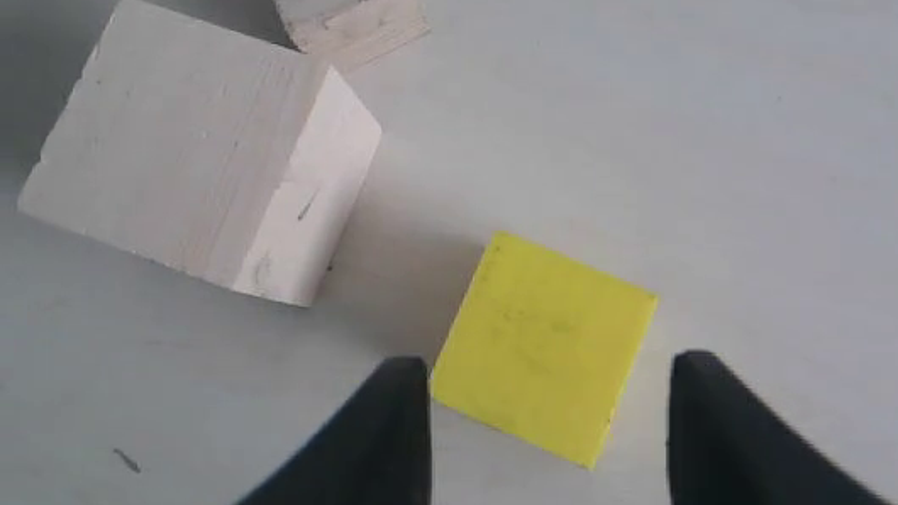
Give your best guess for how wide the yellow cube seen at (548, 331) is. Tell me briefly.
Maybe 5.8 centimeters.
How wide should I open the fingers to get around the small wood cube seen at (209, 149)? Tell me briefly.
It's about 10.5 centimeters across.
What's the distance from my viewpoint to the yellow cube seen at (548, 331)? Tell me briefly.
27.5 centimeters or so.
